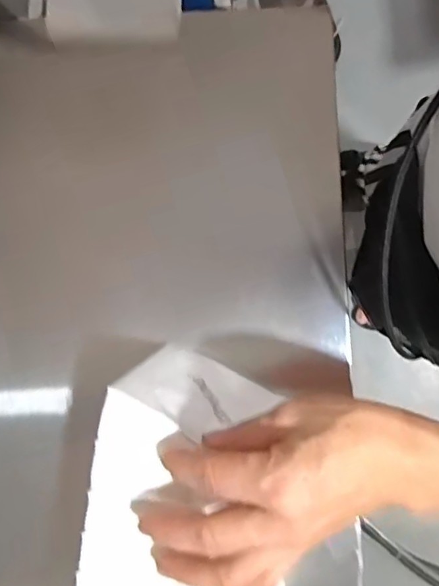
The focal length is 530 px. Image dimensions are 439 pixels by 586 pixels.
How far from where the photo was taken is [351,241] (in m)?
0.49

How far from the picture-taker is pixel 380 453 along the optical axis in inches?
11.71

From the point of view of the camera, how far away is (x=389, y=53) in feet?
3.92

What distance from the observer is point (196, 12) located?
46.8cm

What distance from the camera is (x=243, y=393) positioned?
0.44 metres

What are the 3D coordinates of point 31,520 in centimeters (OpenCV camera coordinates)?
(-26.8, 31.6, 97.0)

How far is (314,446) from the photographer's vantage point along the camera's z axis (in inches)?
11.62

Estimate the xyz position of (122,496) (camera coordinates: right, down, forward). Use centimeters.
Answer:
(-5.0, 10.9, 35.9)

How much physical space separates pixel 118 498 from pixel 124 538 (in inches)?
0.83

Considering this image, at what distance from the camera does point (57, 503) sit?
1.00m

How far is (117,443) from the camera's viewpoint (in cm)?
36.0

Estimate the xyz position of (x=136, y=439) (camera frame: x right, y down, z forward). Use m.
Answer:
(-0.044, 0.079, 0.359)

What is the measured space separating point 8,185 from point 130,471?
1.334 ft

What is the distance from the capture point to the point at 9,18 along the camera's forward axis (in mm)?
490
